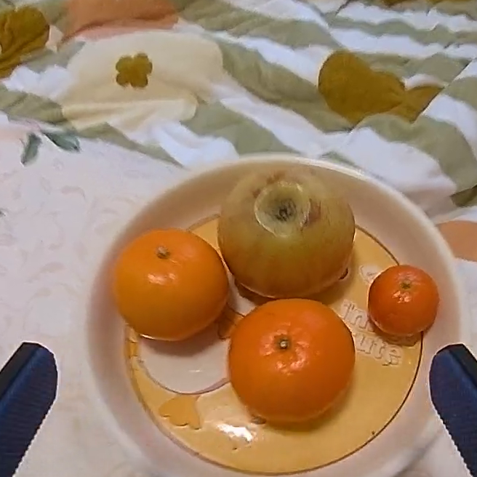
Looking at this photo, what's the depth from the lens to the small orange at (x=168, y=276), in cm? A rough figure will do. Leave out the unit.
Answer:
21
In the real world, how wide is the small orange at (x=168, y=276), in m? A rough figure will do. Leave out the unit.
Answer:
0.06
